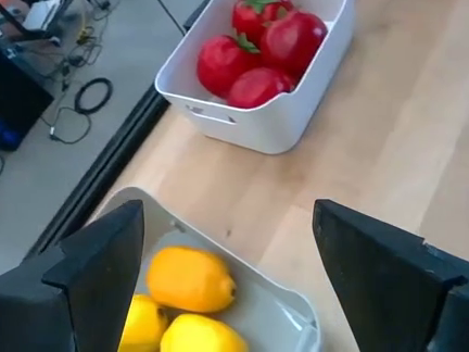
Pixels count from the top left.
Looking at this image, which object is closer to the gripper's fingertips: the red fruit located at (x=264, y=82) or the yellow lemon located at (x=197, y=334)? yellow lemon
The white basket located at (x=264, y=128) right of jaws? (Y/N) Y
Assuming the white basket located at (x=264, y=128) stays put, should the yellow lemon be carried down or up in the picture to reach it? up
